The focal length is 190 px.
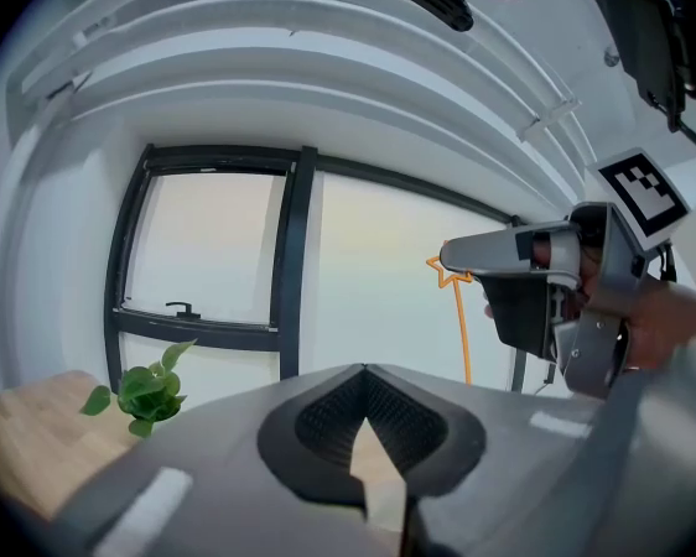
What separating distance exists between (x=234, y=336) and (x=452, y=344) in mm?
1104

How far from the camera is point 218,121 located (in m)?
0.568

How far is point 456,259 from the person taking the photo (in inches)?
5.63

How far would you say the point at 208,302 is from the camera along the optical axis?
697 millimetres

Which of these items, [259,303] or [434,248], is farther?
[434,248]

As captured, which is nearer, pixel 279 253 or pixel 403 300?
pixel 279 253

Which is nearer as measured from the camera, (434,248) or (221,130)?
(221,130)

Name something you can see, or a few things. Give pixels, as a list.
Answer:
- star stick (462,323)
- plant (141,392)

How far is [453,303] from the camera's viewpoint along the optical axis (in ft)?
3.232

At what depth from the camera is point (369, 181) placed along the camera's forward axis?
0.929m

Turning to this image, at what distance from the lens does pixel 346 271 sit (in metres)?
0.865

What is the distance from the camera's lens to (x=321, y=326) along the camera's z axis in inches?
32.36

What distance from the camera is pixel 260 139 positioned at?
70.6cm

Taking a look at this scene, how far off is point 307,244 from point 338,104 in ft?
1.995

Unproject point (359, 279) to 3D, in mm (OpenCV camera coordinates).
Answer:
(55, 3, 877)

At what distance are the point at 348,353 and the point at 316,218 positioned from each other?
650 mm

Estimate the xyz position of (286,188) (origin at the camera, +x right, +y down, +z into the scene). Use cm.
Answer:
(-27.5, -39.4, 75.9)

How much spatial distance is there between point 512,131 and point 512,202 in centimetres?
51.0
